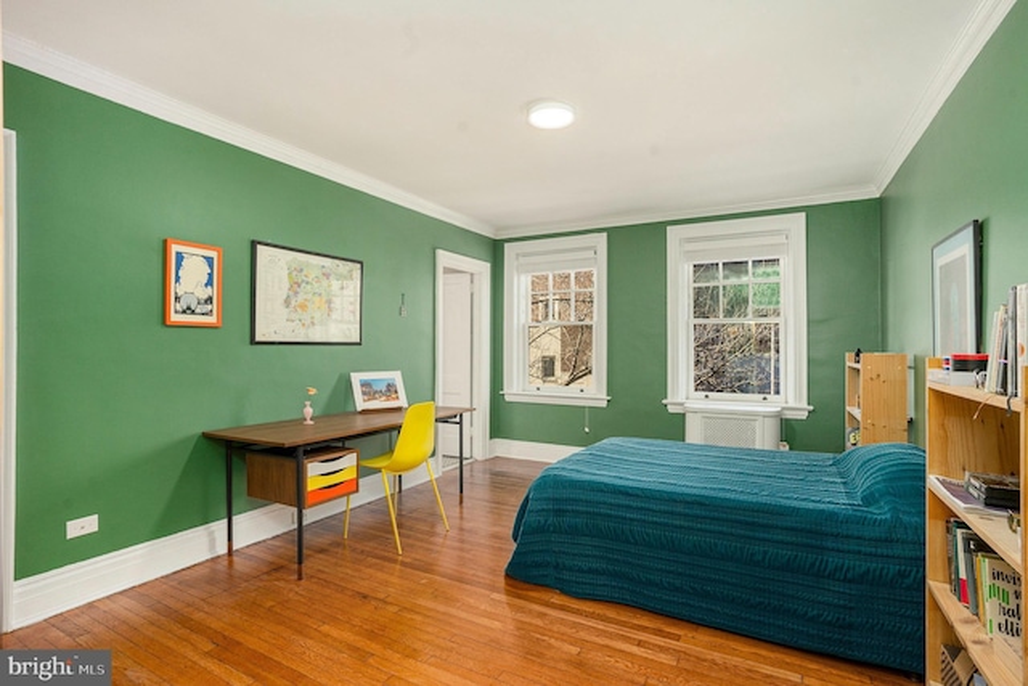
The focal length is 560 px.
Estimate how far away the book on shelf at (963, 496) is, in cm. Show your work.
Edge pixels: (930, 476), (994, 516)
Real size ≈ 22.8 cm
Apparent size = √((994 - 930)² + (516 - 476)²) = 75 px
Distance = focal length × real size / apparent size = 560 × 22.8 / 75 = 170.2 cm
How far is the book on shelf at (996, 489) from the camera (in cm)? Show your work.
Edge pixels: (965, 487), (1020, 491)
Real size ≈ 15.8 cm
Apparent size = √((1020 - 965)² + (491 - 487)²) = 55 px
Distance = focal length × real size / apparent size = 560 × 15.8 / 55 = 160.9 cm
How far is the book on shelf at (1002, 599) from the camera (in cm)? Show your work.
Edge pixels: (997, 556), (1006, 647)
Real size ≈ 26.3 cm
Apparent size = √((1006 - 997)² + (647 - 556)²) = 91 px
Distance = focal length × real size / apparent size = 560 × 26.3 / 91 = 161.8 cm
